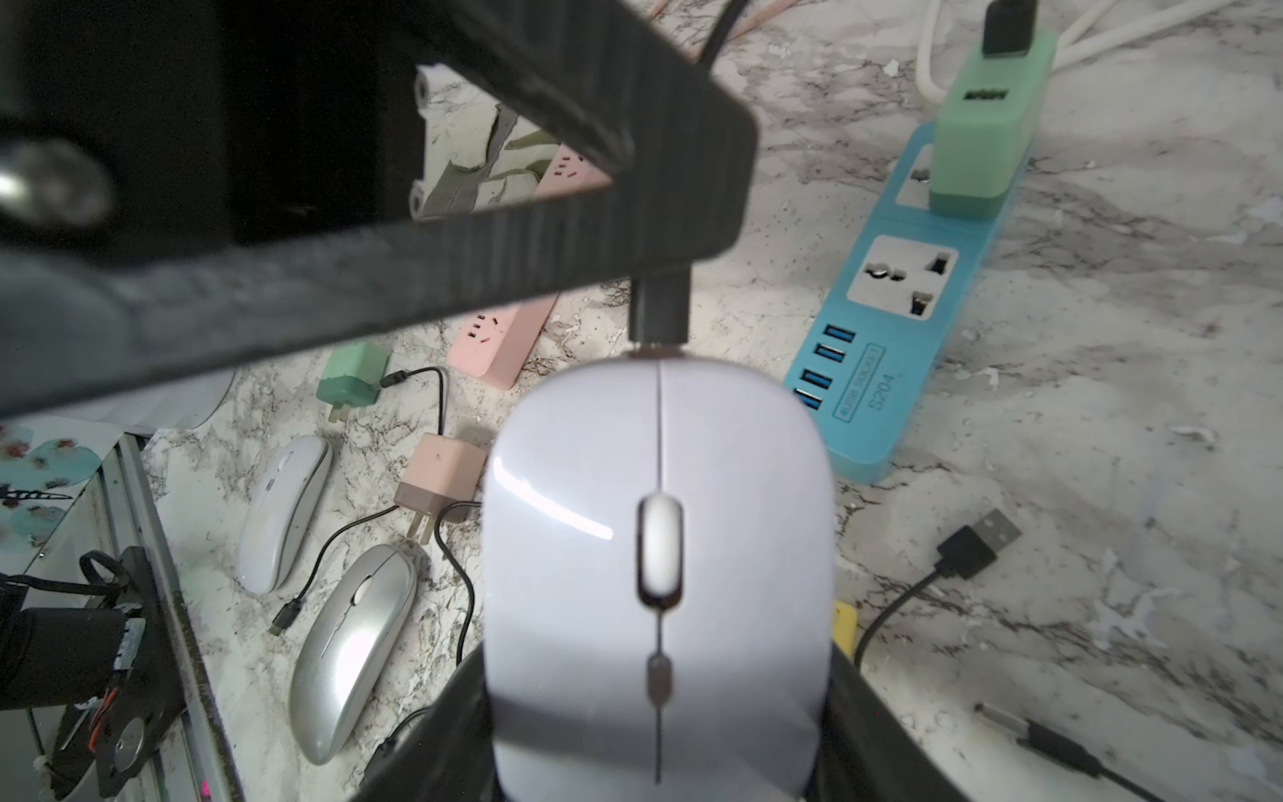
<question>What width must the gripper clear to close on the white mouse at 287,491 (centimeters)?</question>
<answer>About 4.6 centimeters across.</answer>
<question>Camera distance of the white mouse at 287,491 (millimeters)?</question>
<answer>Around 329 millimeters.</answer>
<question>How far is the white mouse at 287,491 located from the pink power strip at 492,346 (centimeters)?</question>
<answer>approx 19.5 centimeters</answer>
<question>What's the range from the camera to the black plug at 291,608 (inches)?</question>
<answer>Its depth is about 12.1 inches.</answer>
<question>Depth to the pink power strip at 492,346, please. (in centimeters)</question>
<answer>The camera is 28.7 centimeters from the pink power strip at 492,346.</answer>
